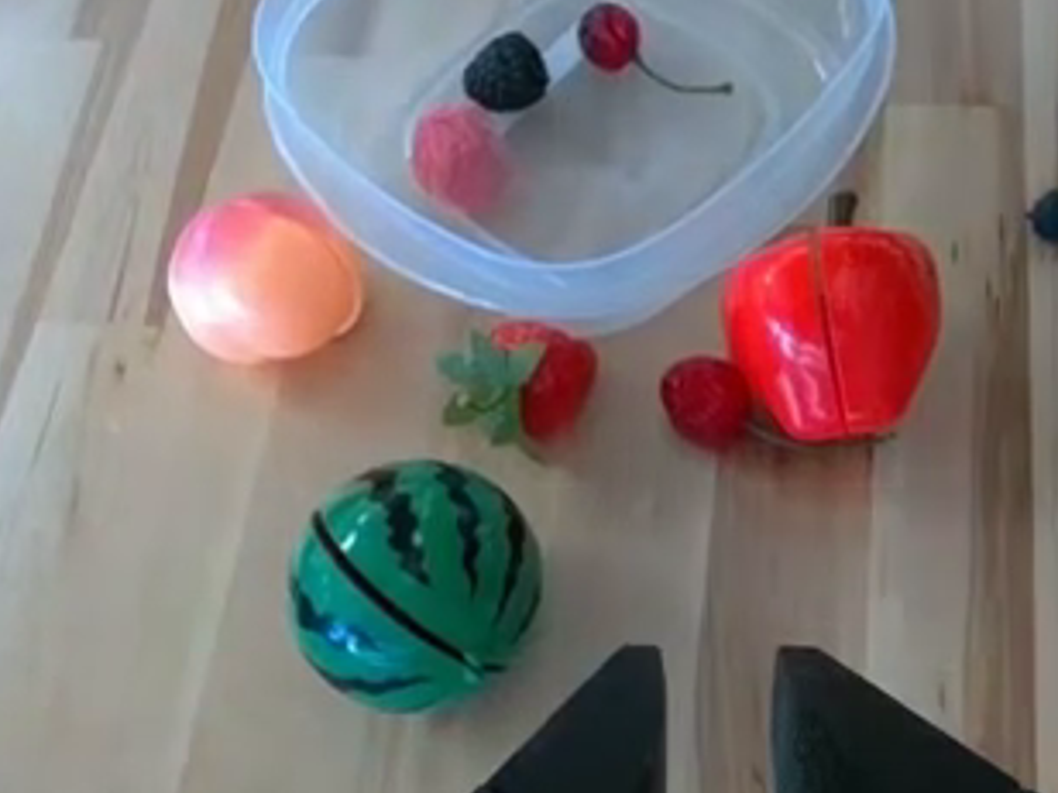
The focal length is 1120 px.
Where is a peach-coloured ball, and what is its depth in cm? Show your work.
Pixel: (262, 276)
Endpoints: (166, 278), (365, 278)
Size in the image = 365 − 166 = 199 px
Real size ≈ 5.5 cm
Depth = focal length × real size / size in the image = 1120 × 5.5 / 199 = 31.0 cm
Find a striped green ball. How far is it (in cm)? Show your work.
Pixel: (417, 585)
Endpoints: (290, 587), (541, 587)
Size in the image = 541 − 290 = 251 px
Real size ≈ 5.9 cm
Depth = focal length × real size / size in the image = 1120 × 5.9 / 251 = 26.3 cm
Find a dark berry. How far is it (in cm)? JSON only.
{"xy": [510, 73], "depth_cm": 35.2}
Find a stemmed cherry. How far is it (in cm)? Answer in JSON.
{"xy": [613, 36], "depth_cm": 36.2}
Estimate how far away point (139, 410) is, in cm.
33.9
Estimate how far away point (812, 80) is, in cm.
36.5
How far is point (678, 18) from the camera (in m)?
0.379
